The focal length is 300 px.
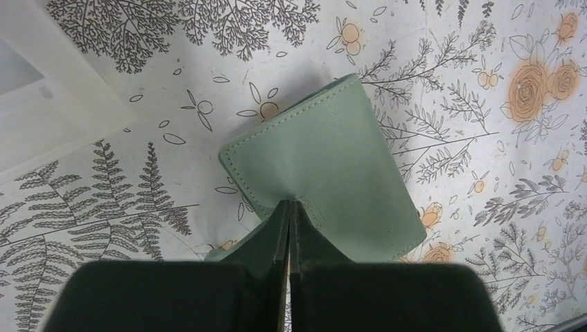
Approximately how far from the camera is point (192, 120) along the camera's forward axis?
140 millimetres

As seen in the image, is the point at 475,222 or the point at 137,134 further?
the point at 475,222

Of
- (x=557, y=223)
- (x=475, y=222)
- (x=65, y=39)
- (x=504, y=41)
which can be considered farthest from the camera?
(x=557, y=223)

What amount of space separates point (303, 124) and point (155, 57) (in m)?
0.071

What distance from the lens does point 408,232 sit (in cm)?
16.4

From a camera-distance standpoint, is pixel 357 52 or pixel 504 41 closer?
pixel 357 52

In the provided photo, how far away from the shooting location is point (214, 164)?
148 millimetres

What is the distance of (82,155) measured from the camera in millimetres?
127

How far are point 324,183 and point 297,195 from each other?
0.015 meters

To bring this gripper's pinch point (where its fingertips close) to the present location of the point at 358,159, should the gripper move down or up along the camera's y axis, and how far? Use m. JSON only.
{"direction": "up", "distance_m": 0.024}

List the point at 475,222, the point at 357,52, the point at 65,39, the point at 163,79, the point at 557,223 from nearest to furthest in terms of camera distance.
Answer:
the point at 65,39
the point at 163,79
the point at 357,52
the point at 475,222
the point at 557,223

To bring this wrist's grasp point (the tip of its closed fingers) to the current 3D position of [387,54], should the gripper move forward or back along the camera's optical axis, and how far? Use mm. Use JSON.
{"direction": "forward", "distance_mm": 20}

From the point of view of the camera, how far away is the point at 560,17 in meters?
0.212

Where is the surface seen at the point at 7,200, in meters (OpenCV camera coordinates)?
(-0.119, 0.013, 0.122)

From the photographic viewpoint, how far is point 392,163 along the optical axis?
0.500 feet

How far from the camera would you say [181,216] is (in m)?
0.148

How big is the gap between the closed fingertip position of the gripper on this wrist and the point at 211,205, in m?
0.041

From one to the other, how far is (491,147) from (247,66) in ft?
0.603

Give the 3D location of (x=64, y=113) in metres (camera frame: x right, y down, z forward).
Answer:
(-0.069, -0.017, 0.088)

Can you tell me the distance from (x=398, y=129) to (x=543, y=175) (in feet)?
0.517

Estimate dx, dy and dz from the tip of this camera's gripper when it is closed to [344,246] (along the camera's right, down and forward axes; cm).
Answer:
(2.9, 2.3, 1.1)

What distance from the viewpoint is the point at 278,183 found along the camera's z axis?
14.4 centimetres

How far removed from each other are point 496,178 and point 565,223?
114 mm

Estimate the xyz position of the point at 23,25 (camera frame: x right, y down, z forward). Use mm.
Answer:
(-60, -32, 65)

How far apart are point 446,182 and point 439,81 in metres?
0.069

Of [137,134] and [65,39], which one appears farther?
[137,134]

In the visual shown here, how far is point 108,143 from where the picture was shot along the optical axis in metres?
0.130
